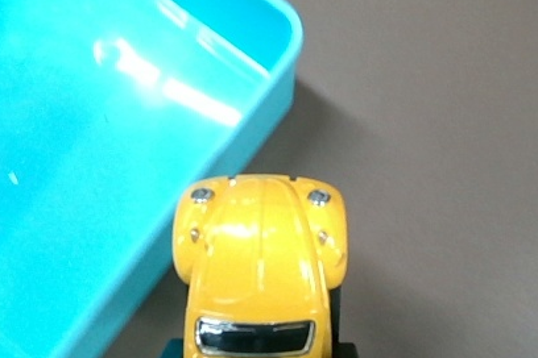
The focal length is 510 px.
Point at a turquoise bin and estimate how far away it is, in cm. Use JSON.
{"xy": [73, 61], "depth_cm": 31.6}
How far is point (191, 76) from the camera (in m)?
0.310
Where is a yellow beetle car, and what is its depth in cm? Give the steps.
Location: (260, 238)
Endpoints: (185, 340), (332, 340)
Apparent size = 332 - 185 = 147 px
Real size ≈ 3.7 cm
Depth = focal length · real size / apparent size = 510 · 3.7 / 147 = 12.8 cm
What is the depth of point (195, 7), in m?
0.290
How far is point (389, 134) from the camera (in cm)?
30.0
